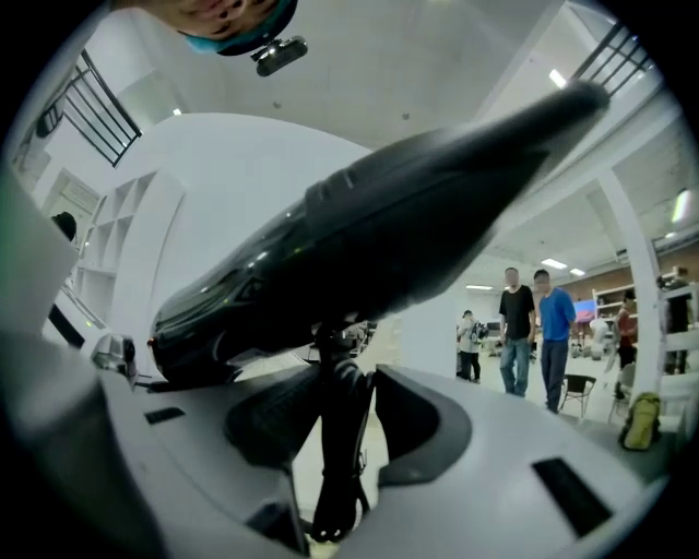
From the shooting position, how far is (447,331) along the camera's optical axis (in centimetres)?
73.7

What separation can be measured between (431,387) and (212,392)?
92mm

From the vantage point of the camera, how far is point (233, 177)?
2.291 feet

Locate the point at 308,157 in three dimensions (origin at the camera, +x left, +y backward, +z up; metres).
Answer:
(0.247, -0.814, 0.715)

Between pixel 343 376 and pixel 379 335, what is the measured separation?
22.79 inches

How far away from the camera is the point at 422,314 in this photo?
2.368 feet

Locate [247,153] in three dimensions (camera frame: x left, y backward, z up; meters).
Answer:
(0.622, -0.748, 0.765)

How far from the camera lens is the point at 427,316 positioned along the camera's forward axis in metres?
0.727

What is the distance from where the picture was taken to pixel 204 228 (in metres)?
0.622

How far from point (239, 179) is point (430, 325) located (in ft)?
4.036

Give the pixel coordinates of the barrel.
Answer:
[382, 240]

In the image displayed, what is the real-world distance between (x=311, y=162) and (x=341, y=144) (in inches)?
10.93

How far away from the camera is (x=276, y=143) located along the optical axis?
2.635ft

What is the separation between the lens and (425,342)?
2.275 ft

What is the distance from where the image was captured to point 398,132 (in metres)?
2.825
